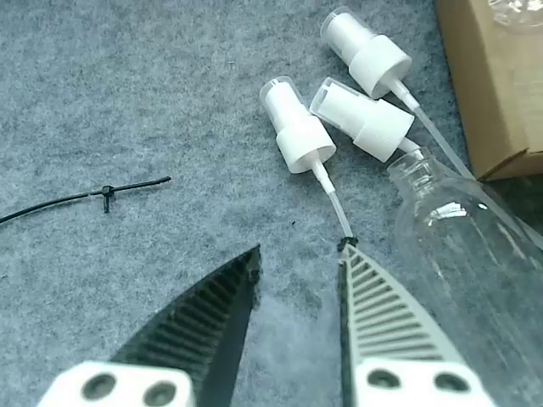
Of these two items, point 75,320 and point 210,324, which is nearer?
point 210,324

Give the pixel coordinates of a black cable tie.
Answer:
[108,191]

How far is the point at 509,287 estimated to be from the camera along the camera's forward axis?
5.80 inches

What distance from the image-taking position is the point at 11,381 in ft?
0.64

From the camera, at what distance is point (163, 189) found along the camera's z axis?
0.20 meters

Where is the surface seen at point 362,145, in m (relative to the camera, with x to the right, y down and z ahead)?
(0.040, -0.025, 0.165)

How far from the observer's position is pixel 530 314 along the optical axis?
0.15 metres

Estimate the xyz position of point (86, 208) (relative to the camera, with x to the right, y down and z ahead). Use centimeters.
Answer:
(-9.7, 0.3, 20.3)

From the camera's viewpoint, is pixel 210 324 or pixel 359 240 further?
pixel 359 240

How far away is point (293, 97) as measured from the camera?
175 millimetres

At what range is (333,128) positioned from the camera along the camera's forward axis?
7.24 inches

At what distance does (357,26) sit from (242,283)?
0.414 feet

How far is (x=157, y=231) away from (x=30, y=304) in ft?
0.26

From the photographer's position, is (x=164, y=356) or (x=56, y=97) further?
(x=56, y=97)

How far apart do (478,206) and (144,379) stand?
0.12 m

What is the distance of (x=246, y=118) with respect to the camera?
0.636ft

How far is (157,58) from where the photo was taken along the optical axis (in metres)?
0.21

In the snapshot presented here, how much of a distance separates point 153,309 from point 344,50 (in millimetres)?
152

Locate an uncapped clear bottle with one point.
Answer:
[458,238]
